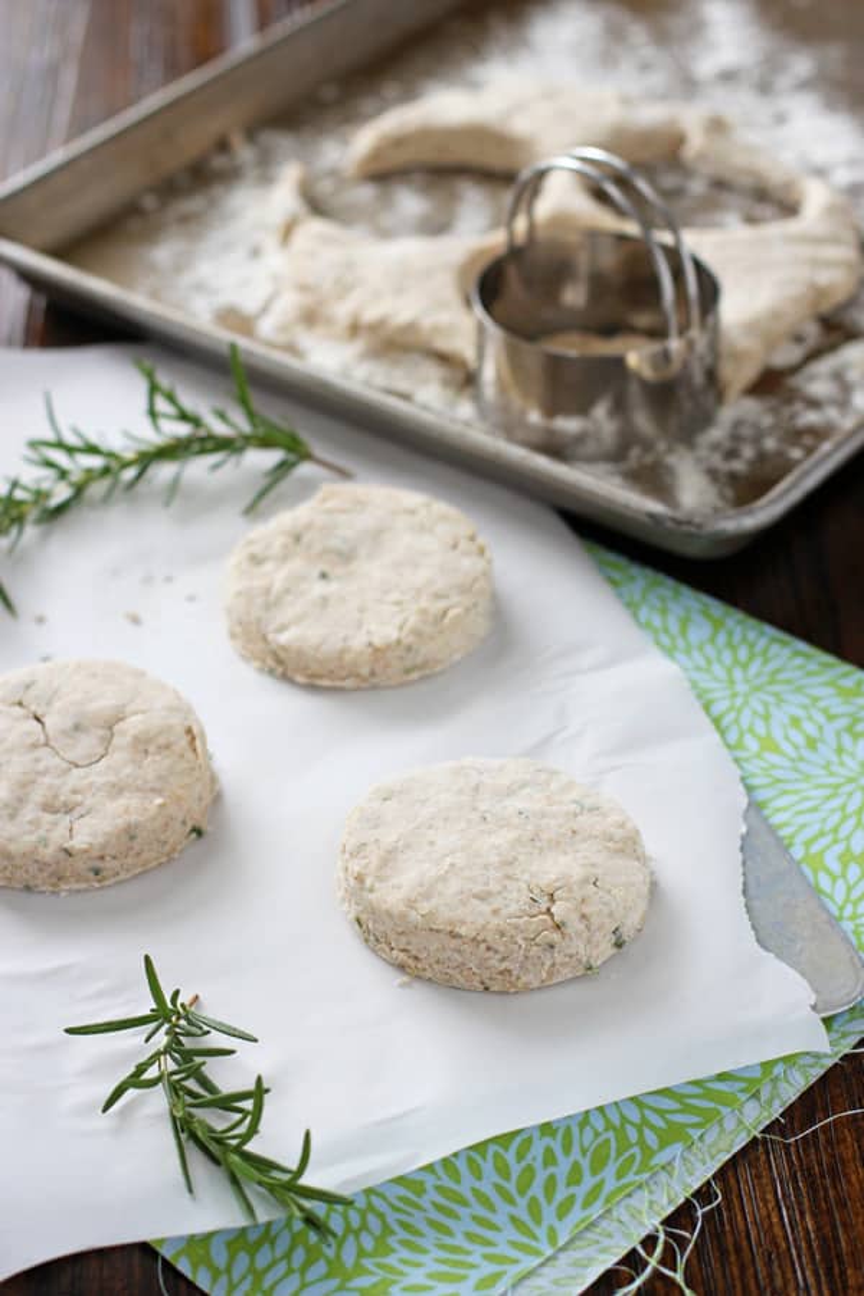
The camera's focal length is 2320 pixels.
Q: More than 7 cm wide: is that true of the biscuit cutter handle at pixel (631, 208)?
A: no
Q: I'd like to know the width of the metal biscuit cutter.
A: 6.6 cm
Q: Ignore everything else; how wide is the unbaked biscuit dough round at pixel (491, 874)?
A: 6.9 cm
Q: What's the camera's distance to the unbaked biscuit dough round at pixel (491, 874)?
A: 51.3 cm
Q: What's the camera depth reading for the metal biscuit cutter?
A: 69.2 cm
